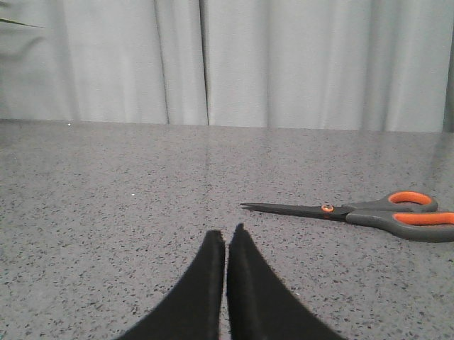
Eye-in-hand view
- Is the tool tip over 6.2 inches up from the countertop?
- No.
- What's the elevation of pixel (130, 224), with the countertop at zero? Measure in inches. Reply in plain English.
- Relative to the countertop, the height of pixel (130, 224) is 0.0 inches.
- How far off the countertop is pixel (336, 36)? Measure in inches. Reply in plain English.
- Measured up from the countertop, pixel (336, 36) is at 6.0 inches.
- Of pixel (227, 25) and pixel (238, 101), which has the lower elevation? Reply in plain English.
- Of pixel (227, 25) and pixel (238, 101), pixel (238, 101) is lower.
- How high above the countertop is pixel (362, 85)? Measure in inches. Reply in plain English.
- Measured up from the countertop, pixel (362, 85) is at 3.0 inches.
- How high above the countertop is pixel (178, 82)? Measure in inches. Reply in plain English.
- Relative to the countertop, the height of pixel (178, 82) is 2.9 inches.
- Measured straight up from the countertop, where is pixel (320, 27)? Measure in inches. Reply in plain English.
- Relative to the countertop, the height of pixel (320, 27) is 6.4 inches.
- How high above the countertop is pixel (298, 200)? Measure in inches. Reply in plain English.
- Measured up from the countertop, pixel (298, 200) is at 0.0 inches.
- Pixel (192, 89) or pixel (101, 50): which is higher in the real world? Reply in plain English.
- The one that's higher is pixel (101, 50).
